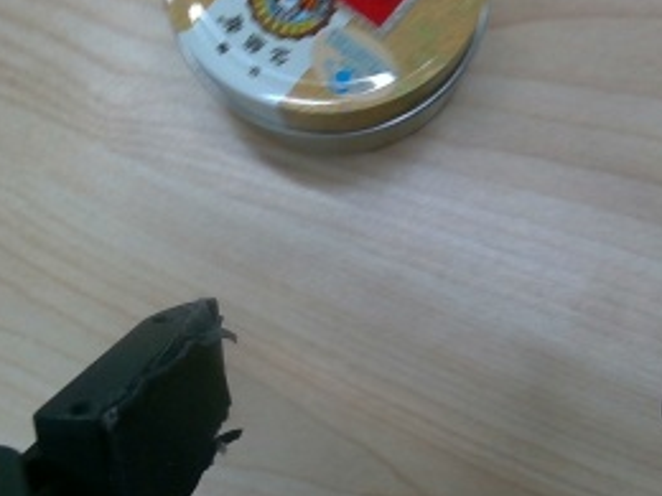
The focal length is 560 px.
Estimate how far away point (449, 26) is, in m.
0.116
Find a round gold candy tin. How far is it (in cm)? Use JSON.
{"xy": [332, 64], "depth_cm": 11.4}
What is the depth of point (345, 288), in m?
0.132
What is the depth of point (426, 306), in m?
0.132
